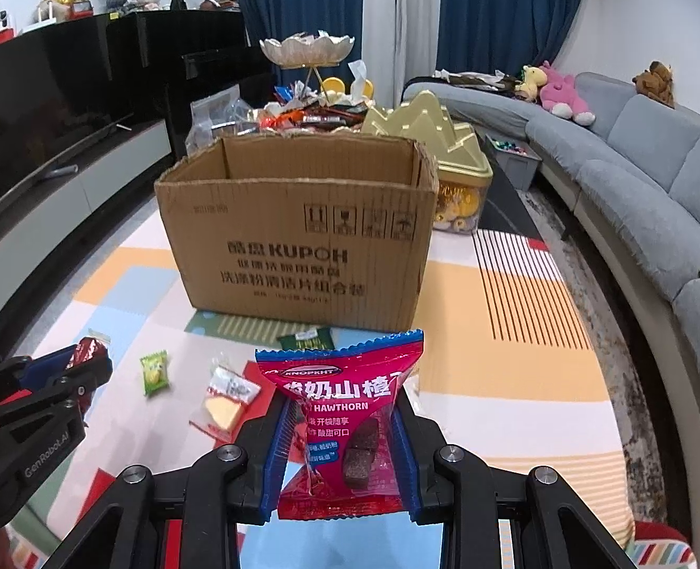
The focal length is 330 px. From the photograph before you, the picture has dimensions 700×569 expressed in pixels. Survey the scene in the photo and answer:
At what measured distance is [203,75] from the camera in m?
1.430

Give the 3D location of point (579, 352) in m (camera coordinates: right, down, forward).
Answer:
(0.262, 0.073, 0.296)

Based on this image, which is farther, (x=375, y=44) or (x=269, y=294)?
(x=375, y=44)

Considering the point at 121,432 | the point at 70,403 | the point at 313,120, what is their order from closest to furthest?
1. the point at 70,403
2. the point at 121,432
3. the point at 313,120

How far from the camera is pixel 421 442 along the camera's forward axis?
0.251 feet

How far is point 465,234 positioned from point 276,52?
1.630 ft

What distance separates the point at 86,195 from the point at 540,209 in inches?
83.06

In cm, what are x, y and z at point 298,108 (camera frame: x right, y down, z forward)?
(-10.9, -39.1, 63.7)

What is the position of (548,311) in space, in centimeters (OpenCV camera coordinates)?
(24.3, 3.0, 34.4)

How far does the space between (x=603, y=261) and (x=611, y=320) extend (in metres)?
0.392

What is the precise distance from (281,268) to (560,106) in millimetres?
2267

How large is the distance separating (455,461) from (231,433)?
0.712ft

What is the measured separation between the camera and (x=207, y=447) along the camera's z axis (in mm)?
221

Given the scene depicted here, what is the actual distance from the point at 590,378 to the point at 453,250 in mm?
246

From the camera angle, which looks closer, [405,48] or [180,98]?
[180,98]

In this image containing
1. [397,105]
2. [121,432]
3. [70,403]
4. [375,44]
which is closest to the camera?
[70,403]

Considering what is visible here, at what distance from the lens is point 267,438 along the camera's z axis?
77mm

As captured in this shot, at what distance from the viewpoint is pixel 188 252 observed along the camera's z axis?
0.895 ft

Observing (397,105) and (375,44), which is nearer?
(375,44)

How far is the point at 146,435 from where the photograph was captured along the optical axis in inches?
8.70

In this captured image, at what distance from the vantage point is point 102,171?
106.2 cm

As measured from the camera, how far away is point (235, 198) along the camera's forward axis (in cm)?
23.2

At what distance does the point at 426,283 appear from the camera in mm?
375
